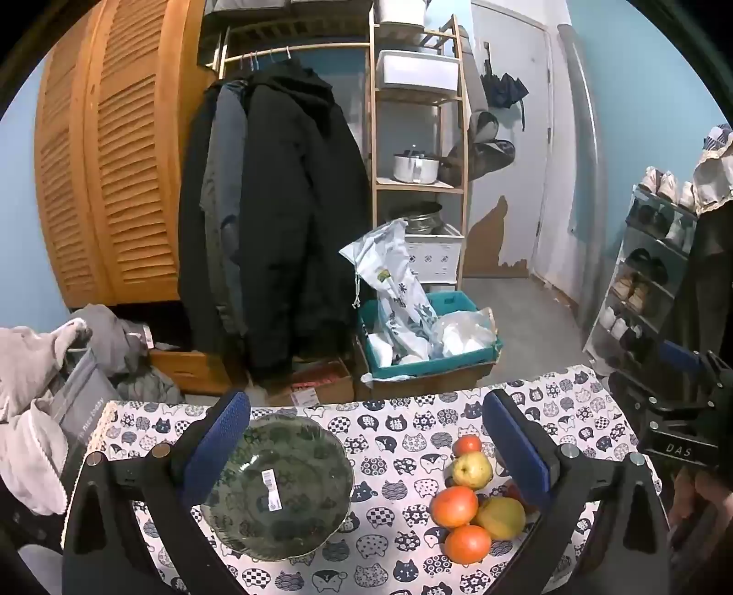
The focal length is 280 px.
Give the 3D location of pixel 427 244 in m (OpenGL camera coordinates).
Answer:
(0.191, 0.195, -0.828)

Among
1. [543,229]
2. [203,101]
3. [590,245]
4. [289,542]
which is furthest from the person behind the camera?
[543,229]

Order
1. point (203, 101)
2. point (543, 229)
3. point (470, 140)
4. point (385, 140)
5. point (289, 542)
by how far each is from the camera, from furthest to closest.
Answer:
1. point (543, 229)
2. point (385, 140)
3. point (470, 140)
4. point (203, 101)
5. point (289, 542)

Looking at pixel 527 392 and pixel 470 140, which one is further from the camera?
pixel 470 140

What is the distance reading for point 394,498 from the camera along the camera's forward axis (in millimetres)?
344

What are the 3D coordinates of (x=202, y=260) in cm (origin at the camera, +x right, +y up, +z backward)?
(-38.4, 11.4, -58.2)

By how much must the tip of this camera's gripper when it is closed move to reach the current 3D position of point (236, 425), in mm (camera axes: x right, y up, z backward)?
(-49, -10, 36)

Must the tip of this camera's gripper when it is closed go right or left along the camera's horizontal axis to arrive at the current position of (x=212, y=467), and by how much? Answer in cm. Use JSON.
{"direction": "left", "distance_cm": 5.1}

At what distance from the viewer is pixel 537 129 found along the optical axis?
1.302 m

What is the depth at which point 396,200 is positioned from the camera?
1.038m

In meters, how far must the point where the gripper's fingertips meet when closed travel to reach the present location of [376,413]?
0.380

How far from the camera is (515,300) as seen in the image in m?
1.598

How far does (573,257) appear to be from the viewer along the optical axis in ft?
4.802

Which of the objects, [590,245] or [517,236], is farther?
[517,236]

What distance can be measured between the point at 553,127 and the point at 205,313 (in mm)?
2163

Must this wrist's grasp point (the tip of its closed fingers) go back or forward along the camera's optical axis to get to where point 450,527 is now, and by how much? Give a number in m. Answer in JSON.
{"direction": "forward", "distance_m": 0.156}

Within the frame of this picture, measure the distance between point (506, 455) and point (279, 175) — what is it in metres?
0.609

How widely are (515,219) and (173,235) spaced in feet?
6.224

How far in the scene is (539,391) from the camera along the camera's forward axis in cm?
49.9

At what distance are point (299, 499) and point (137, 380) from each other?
0.751 meters

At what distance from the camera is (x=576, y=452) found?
0.060 metres

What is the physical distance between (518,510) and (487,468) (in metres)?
0.086

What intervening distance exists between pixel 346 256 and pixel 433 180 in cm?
46.8

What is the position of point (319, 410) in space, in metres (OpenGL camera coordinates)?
(-0.082, -0.185, -0.486)

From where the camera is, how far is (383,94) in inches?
28.25

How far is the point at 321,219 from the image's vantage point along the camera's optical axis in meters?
0.625
